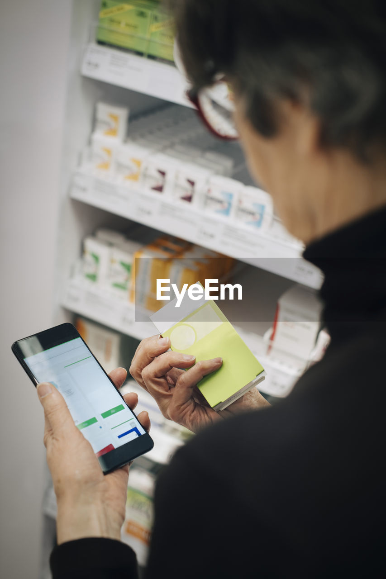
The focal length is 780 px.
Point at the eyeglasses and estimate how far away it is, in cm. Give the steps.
Position in the image: (212, 103)
Endpoints: (174, 41), (235, 140)
Size in pixels = √((235 - 174)² + (140 - 41)²) = 116 px
Actual size ≈ 11.2 cm
Distance = focal length · actual size / size in pixels = 780 · 11.2 / 116 = 75.3 cm
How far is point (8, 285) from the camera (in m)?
0.917
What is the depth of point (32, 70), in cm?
80.2
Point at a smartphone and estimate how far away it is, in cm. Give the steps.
Position in the image: (85, 393)
Endpoints: (37, 334), (136, 457)
Size in pixels = √((136 - 37)² + (457 - 334)²) = 158 px
Actual size ≈ 12.8 cm
Distance = focal length · actual size / size in pixels = 780 · 12.8 / 158 = 63.2 cm
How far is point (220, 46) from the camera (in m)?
0.448
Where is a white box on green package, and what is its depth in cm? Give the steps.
Position in the image: (208, 345)
Endpoints: (171, 301), (247, 391)
Size in pixels = √((247 - 171)² + (391 - 301)²) = 118 px
Actual size ≈ 9.7 cm
Distance = focal length · actual size / size in pixels = 780 · 9.7 / 118 = 64.1 cm
